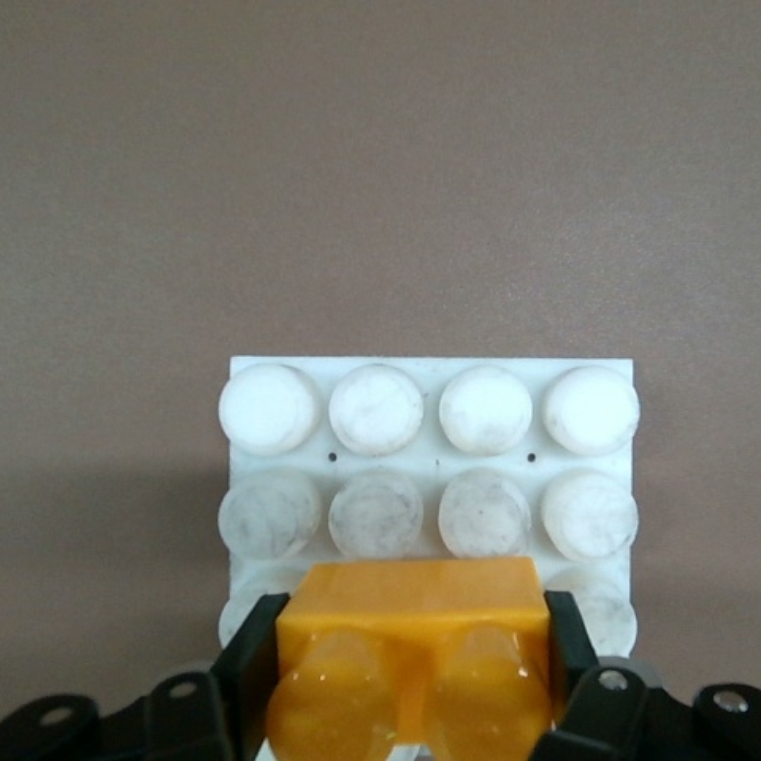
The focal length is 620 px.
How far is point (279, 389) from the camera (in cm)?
17.8
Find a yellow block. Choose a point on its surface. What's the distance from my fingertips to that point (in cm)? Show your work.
Where the fingertips would meet: pixel (418, 619), depth ≈ 16.4 cm
Yellow block: pixel (405, 650), depth ≈ 13.2 cm
Forward = object depth − fingertip depth = 13.2 − 16.4 = -3.2 cm
Right of the fingertips ≈ -0.1 cm
Down from the fingertips ≈ -0.5 cm
Distance = √(forward² + right² + down²) = √((-3.2)² + (-0.1)² + (-0.5)²) = 3.2 cm
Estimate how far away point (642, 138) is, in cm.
19.8
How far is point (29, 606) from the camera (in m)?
0.196
